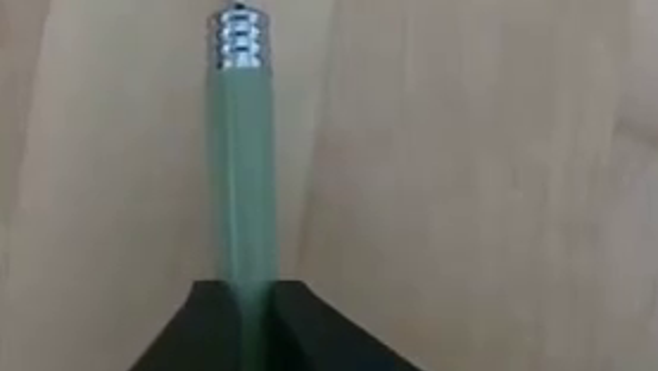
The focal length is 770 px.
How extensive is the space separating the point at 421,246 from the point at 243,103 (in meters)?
0.035

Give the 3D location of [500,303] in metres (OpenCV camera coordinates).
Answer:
(0.025, 0.018, 0.126)

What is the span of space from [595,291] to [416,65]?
44 millimetres

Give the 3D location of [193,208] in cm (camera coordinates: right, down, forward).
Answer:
(-2.1, 0.3, 11.8)

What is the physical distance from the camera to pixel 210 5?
11.9cm

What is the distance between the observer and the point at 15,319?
11.2 centimetres

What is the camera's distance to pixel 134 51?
117 mm

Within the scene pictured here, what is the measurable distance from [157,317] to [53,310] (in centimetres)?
1.6

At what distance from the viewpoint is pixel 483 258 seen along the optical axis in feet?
0.412

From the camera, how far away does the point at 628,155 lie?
131 mm

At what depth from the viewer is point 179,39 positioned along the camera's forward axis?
0.388 ft

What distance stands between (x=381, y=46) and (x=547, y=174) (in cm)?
3.2

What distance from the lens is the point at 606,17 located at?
0.131m

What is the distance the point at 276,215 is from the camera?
0.120 metres

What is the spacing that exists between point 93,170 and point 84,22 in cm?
2.3

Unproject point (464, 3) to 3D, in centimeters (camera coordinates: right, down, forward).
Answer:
(2.0, -2.9, 12.7)

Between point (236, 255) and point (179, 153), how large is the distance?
0.018m

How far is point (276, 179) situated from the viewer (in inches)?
4.72
